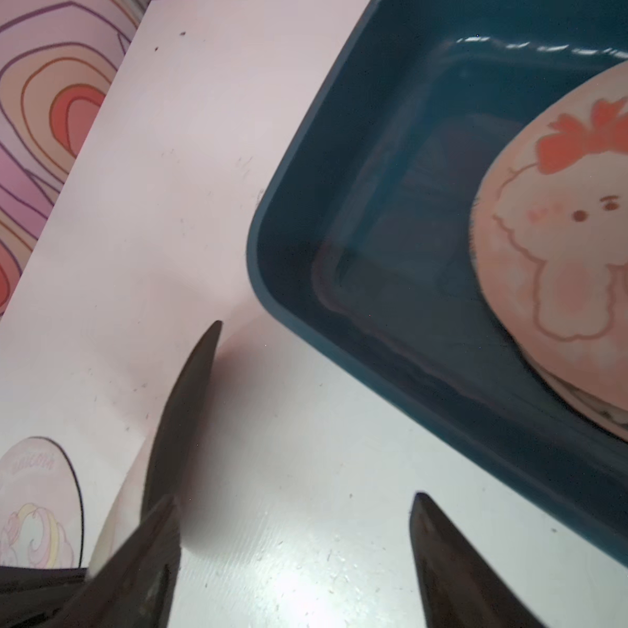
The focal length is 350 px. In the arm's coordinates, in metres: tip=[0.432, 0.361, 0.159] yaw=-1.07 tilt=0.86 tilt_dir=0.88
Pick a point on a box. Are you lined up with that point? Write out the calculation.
Box: at (355, 244)
Spot straight below the gripper: (390, 472)
Error right in the picture ≈ -0.013 m
Error up in the picture ≈ 0.144 m
Picture right, in the arm's axes = (cos(yaw), sin(yaw)) = (cos(-1.07), sin(-1.07)) = (0.480, -0.877)
Picture up, in the arm's axes = (-sin(yaw), cos(yaw)) = (0.877, 0.480)
Move = error right * picture right + error up * picture up = -0.013 * (0.480, -0.877) + 0.144 * (0.877, 0.480) = (0.120, 0.081) m
New position = tip + move = (0.432, 0.361) + (0.120, 0.081) = (0.552, 0.442) m
Length of the move = sqrt(0.120^2 + 0.081^2) = 0.145 m
Lined up (within 0.02 m)? 0.145 >= 0.02, so no
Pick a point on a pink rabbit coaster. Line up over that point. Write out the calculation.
Pink rabbit coaster: at (627, 260)
Spot straight below the gripper: (390, 472)
Error right in the picture ≈ 0.123 m
Error up in the picture ≈ 0.094 m
Picture right, in the arm's axes = (cos(yaw), sin(yaw)) = (cos(-1.07), sin(-1.07)) = (0.480, -0.877)
Picture up, in the arm's axes = (-sin(yaw), cos(yaw)) = (0.877, 0.480)
Move = error right * picture right + error up * picture up = 0.123 * (0.480, -0.877) + 0.094 * (0.877, 0.480) = (0.141, -0.063) m
New position = tip + move = (0.432, 0.361) + (0.141, -0.063) = (0.573, 0.298) m
Length of the move = sqrt(0.141^2 + (-0.063)^2) = 0.154 m
Already lined up (within 0.02 m)? 0.154 >= 0.02, so no
